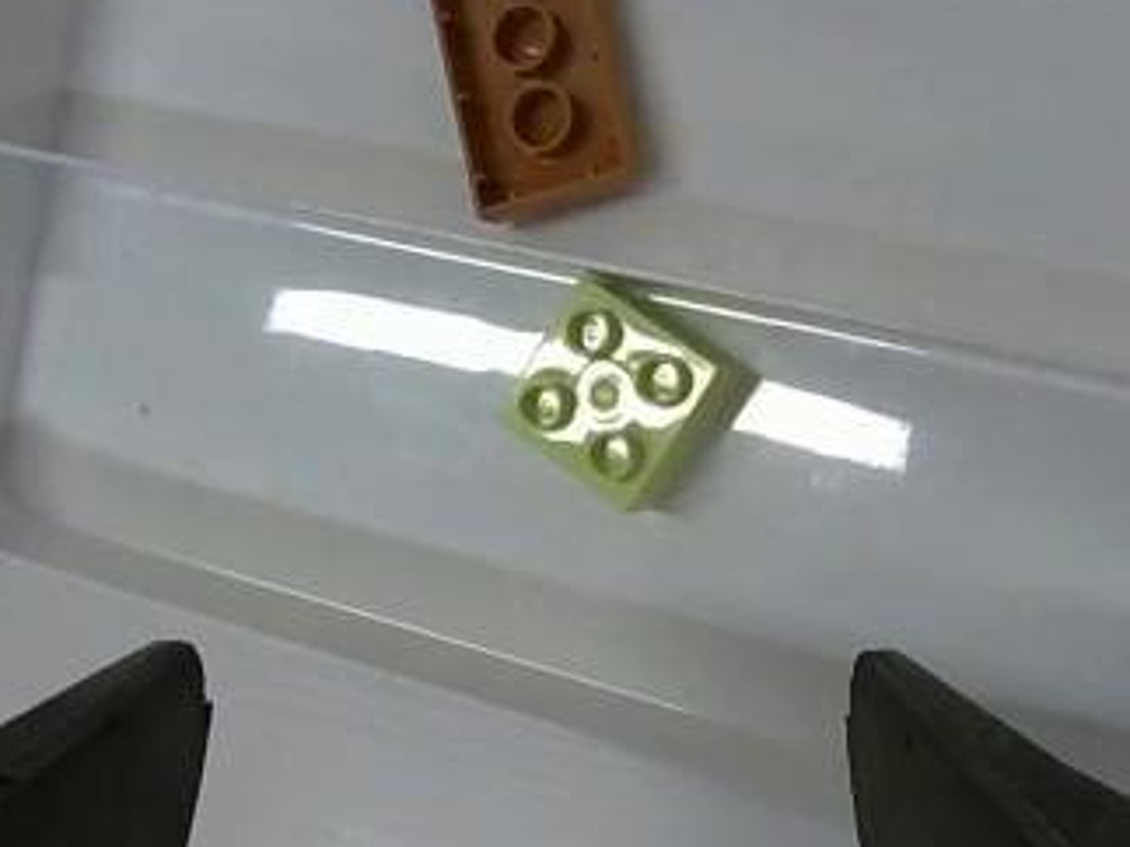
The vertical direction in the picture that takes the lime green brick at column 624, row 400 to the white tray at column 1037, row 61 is up.
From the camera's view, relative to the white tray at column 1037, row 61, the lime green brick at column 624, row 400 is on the left.
